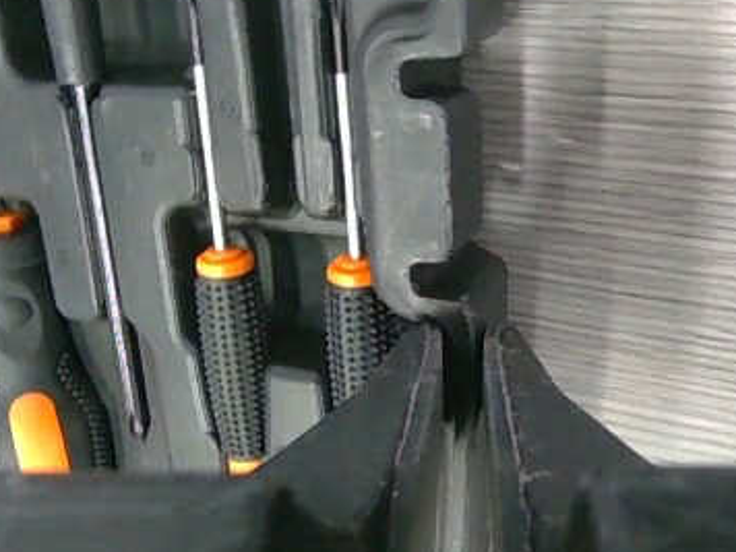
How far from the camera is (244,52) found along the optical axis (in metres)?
0.14

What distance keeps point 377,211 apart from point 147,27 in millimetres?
58

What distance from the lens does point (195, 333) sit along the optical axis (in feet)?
0.56

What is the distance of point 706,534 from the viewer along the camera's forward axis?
0.03m

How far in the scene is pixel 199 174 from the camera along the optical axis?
5.98 inches

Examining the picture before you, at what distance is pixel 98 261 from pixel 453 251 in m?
0.08

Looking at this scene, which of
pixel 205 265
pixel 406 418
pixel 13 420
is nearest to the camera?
pixel 406 418

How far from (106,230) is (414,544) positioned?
101 mm

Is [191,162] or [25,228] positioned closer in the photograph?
[191,162]

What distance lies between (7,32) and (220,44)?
0.148ft

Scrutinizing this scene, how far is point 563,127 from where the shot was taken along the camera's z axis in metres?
0.15

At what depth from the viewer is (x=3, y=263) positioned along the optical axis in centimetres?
17.3

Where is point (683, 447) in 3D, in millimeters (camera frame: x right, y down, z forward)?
(64, 35, 159)

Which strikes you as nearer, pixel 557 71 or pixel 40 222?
pixel 557 71

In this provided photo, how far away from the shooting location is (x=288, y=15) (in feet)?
0.45

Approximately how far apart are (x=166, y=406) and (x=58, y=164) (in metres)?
0.05

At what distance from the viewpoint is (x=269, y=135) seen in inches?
5.68

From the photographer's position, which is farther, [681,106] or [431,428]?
[681,106]

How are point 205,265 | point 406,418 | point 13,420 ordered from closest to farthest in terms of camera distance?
point 406,418 < point 205,265 < point 13,420

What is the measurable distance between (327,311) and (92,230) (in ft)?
0.17

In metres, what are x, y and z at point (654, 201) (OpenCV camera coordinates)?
(0.053, -0.014, 0.145)

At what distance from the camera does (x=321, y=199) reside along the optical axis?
143mm

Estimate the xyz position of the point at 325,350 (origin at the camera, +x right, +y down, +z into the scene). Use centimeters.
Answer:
(-0.8, 1.4, 16.2)
